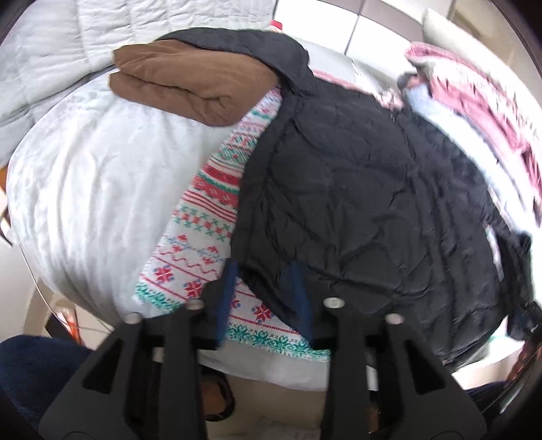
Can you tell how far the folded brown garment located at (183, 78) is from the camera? Approx. 249 mm.
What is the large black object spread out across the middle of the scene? It is a piece of black fabric that appears to be a garment.
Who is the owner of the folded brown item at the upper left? The photo cannot show that.
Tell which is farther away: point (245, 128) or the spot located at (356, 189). Point (245, 128).
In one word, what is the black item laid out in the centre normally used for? Wearing
